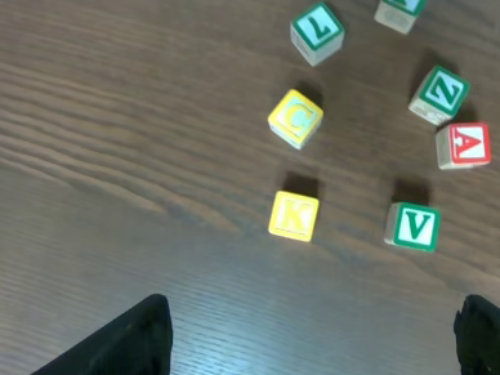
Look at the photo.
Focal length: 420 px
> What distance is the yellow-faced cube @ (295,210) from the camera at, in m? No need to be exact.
Approx. 0.29 metres.
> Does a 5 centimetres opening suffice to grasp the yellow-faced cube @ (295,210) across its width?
Yes.
